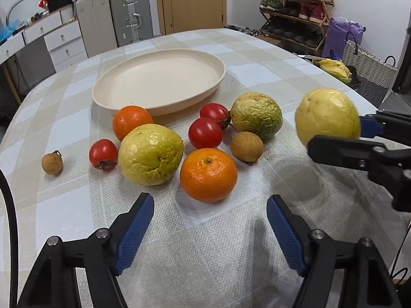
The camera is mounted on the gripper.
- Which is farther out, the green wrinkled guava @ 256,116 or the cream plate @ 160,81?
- The cream plate, I'd say.
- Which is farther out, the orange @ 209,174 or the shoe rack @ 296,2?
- The shoe rack, I'd say.
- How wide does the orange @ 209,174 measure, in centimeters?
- 4.7 centimetres, roughly.
